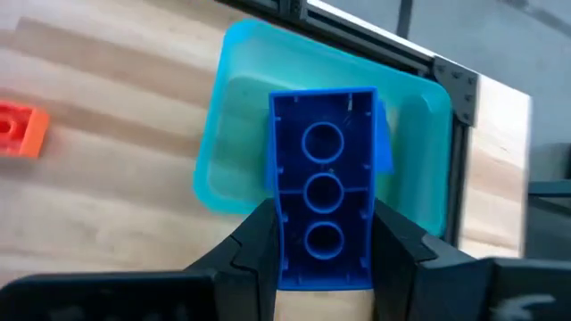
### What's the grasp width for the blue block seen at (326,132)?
approx. 0.030 metres

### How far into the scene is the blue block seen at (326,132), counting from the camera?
approx. 0.088 metres

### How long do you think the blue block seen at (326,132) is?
approx. 0.062 metres

